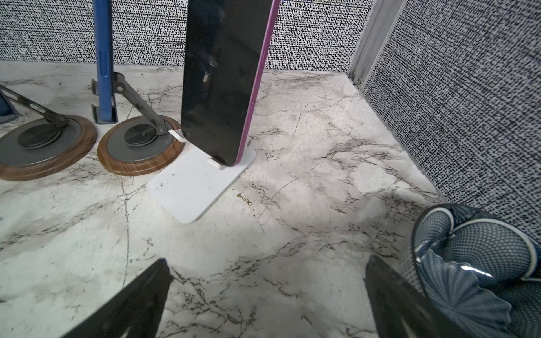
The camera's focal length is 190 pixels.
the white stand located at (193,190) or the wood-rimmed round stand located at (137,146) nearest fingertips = The white stand
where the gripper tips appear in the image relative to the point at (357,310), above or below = Above
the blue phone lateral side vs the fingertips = Left
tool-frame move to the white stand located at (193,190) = Left: 69 mm, then down: 23 mm, then forward: 99 mm
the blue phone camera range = 131 mm
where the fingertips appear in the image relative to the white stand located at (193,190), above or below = Below
